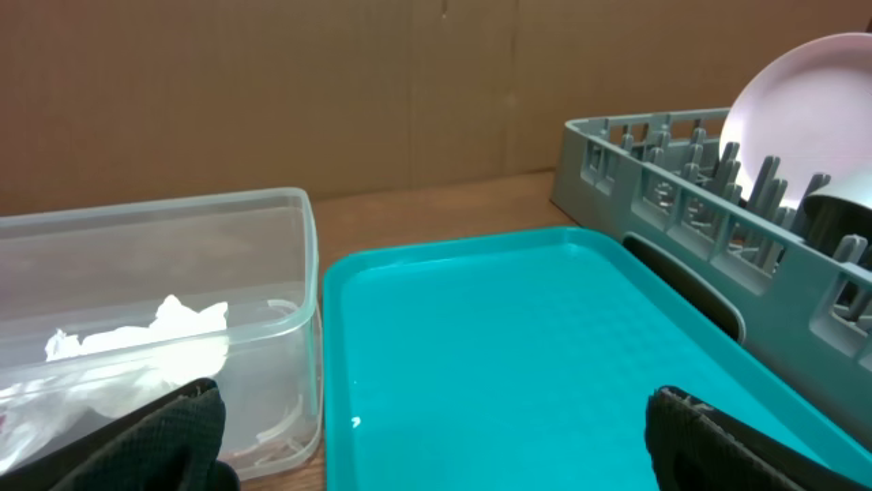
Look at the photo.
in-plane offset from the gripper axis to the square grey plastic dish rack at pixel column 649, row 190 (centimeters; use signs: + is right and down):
20.7, 6.7
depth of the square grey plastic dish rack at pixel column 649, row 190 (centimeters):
43.0
